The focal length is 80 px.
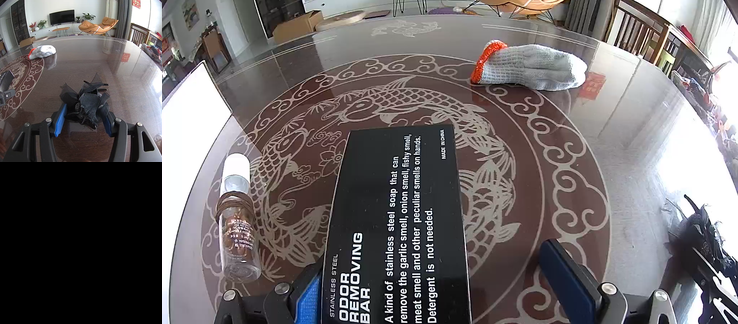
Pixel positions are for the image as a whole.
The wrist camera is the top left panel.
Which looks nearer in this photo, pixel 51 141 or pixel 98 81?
pixel 51 141

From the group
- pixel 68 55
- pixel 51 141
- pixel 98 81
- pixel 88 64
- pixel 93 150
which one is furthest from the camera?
pixel 68 55

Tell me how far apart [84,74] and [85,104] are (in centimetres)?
9.0

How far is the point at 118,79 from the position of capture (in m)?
0.162

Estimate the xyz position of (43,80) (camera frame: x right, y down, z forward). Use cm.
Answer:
(-8.9, -0.3, 16.8)

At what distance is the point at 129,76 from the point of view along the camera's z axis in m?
0.169

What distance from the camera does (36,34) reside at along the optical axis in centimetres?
214.2

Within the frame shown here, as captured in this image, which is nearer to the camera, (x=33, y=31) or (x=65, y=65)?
(x=65, y=65)

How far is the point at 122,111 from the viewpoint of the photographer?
0.112m

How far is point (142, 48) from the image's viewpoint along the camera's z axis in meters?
1.323

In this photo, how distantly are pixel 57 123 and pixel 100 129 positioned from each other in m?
0.066

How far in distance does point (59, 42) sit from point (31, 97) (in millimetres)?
305

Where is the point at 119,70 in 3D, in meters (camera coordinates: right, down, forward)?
(0.102, -0.029, 0.184)

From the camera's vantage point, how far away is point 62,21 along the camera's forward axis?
79.97 inches

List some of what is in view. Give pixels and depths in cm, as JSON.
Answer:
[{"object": "black bow hair clip", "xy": [87, 100], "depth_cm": 10.2}]

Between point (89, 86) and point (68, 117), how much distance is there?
0.187 ft

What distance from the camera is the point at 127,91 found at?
0.139m

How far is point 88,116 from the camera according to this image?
89 mm
